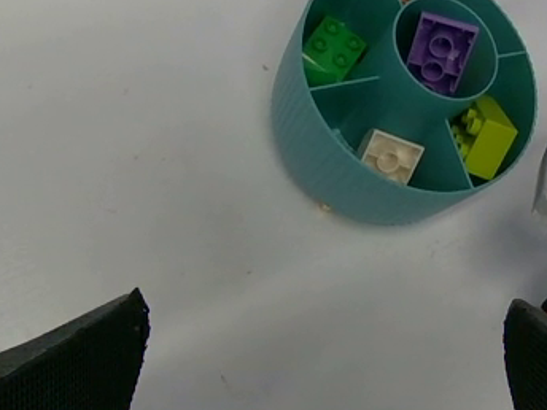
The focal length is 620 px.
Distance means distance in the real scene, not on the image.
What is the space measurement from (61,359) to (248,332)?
268 mm

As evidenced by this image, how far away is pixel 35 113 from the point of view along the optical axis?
0.382 meters

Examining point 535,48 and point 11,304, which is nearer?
point 11,304

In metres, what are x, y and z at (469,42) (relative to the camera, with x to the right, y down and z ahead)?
(0.105, -0.087, 0.327)

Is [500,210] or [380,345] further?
[500,210]

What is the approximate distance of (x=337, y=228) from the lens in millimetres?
405

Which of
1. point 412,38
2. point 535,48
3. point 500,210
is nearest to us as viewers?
point 412,38

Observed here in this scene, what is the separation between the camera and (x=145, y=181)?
385 millimetres

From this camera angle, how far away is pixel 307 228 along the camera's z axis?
15.77 inches

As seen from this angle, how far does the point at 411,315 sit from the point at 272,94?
0.167 m

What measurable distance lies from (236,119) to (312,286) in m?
0.118

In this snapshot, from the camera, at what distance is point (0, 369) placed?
0.102m

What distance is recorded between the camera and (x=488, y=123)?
1.061 ft

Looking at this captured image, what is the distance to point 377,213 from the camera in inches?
14.47

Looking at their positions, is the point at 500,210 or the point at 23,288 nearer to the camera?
the point at 23,288

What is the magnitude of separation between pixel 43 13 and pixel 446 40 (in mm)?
243

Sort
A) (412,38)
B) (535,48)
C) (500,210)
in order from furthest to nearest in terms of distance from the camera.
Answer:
(535,48) > (500,210) > (412,38)

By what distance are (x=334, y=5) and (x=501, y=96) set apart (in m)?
0.118

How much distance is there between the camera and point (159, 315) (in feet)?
1.195

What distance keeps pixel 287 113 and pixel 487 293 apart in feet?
0.628

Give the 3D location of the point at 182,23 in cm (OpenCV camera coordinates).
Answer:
(-5.8, -11.9, 42.1)

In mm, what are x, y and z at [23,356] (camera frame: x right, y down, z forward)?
(-41, 25, 107)

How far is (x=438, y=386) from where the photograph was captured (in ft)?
1.279
